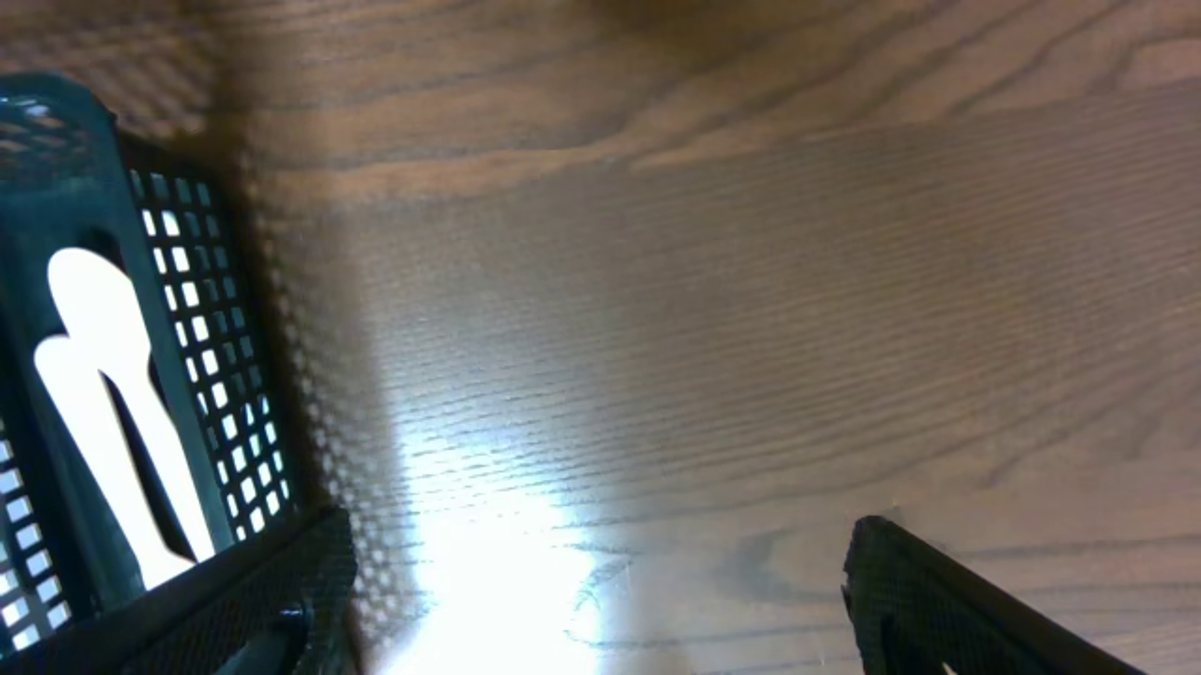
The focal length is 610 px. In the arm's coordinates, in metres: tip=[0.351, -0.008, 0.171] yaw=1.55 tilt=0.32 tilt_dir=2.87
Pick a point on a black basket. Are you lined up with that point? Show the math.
Black basket: at (72, 570)
Going straight down, the gripper lands at: (564, 362)
Error right in the picture: about -0.213 m
Error up in the picture: about -0.089 m
Picture right, in the arm's axes = (cos(yaw), sin(yaw)) = (cos(1.55), sin(1.55)) = (0.021, 1.000)
Picture up, in the arm's axes = (-sin(yaw), cos(yaw)) = (-1.000, 0.021)
Move = error right * picture right + error up * picture up = -0.213 * (0.021, 1.000) + (-0.089) * (-1.000, 0.021) = (0.085, -0.215) m
New position = tip + move = (0.351, -0.008) + (0.085, -0.215) = (0.436, -0.223) m
Distance to move = sqrt(0.085^2 + (-0.215)^2) = 0.231 m
Lined up (within 0.02 m)? 0.231 >= 0.02, so no
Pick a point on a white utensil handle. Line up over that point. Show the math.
White utensil handle: at (68, 374)
Going straight down, the gripper lands at: (564, 362)
Error right in the picture: about -0.205 m
Error up in the picture: about -0.002 m
Picture right, in the arm's axes = (cos(yaw), sin(yaw)) = (cos(1.55), sin(1.55)) = (0.021, 1.000)
Picture up, in the arm's axes = (-sin(yaw), cos(yaw)) = (-1.000, 0.021)
Move = error right * picture right + error up * picture up = -0.205 * (0.021, 1.000) + (-0.002) * (-1.000, 0.021) = (-0.002, -0.205) m
New position = tip + move = (0.351, -0.008) + (-0.002, -0.205) = (0.349, -0.213) m
Distance to move = sqrt((-0.002)^2 + (-0.205)^2) = 0.205 m
Already lined up (within 0.02 m)? 0.205 >= 0.02, so no
